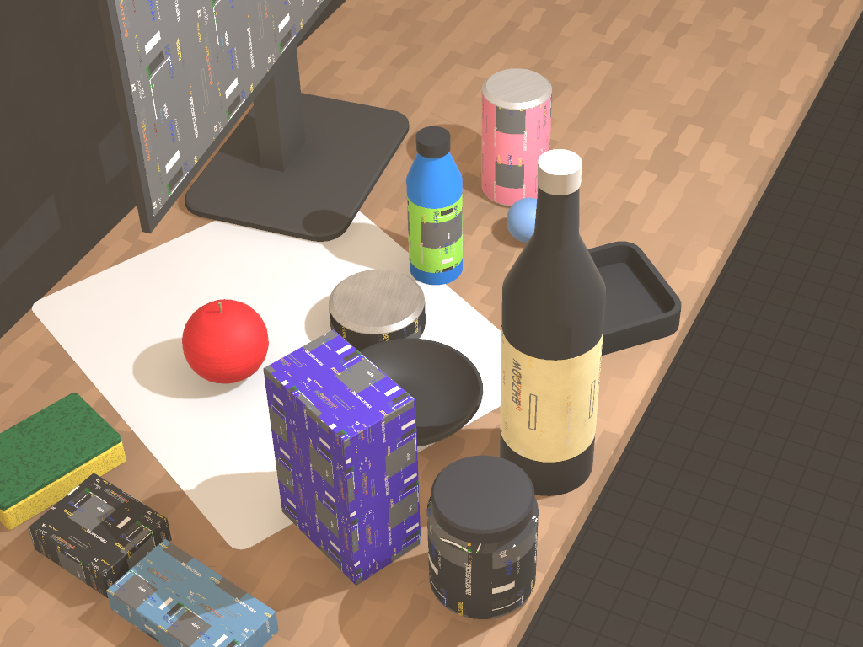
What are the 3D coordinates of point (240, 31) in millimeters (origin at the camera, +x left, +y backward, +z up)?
(167, -1323, 255)

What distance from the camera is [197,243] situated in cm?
145.1

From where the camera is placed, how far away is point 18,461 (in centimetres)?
120.5

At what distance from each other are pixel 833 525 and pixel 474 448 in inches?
49.68

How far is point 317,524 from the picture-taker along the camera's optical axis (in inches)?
45.26

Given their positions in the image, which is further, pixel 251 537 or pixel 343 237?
pixel 343 237

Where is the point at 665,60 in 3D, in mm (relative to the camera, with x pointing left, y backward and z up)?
(-258, -1670, 291)

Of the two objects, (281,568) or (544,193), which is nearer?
(544,193)

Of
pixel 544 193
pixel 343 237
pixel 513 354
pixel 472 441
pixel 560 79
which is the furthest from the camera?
pixel 560 79

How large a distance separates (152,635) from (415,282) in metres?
0.41

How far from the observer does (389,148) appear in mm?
1541

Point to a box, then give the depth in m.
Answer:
(99, 532), 1.152 m

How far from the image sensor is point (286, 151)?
1.51m

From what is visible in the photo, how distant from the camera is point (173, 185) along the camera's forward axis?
4.142 ft

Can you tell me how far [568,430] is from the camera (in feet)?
3.80

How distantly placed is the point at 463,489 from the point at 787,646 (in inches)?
49.34

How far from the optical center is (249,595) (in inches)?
43.69

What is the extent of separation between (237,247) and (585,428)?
438 mm
